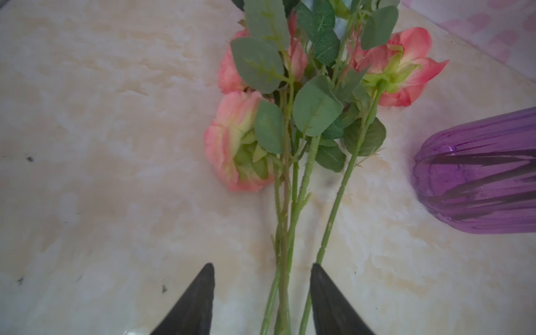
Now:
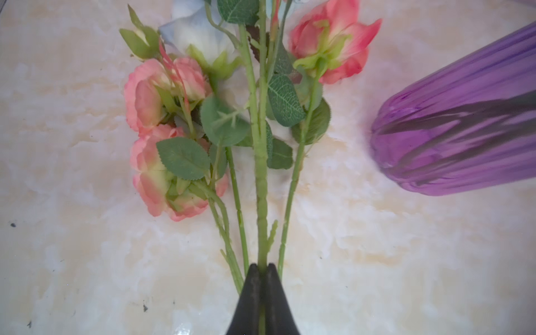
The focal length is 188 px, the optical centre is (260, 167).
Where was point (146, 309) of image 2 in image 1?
[164, 290]
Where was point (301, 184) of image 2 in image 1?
[345, 193]
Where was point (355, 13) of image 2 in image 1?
[426, 48]
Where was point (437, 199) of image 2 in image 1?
[464, 239]
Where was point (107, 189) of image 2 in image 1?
[148, 147]
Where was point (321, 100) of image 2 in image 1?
[375, 118]
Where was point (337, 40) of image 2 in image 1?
[407, 67]
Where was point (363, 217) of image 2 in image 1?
[398, 240]
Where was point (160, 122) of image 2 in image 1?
[241, 89]
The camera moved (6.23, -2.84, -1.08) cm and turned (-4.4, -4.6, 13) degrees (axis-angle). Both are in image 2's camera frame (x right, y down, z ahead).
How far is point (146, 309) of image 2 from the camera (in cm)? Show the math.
Same point in image 1: (164, 290)
Lens distortion: small, but non-square pixels can throw off triangulation
Depth ≈ 17.0 cm
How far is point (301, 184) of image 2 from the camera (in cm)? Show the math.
Same point in image 1: (345, 193)
Lens distortion: small
Corrected for the turn = (345, 193) rotated by (4.4, 4.6, -13) degrees = (366, 157)
Shift in x = 366 − 301 = 65 px
Pixels from centre = 366 − 260 = 106 px
Depth = (focal length × move right − pixels from centre × move ahead) / shift = (188 × 6.23 − 106 × (-1.08)) / 65 = (1171.24 − (-114.48)) / 65 = 1285.72 / 65 = 19.8 cm
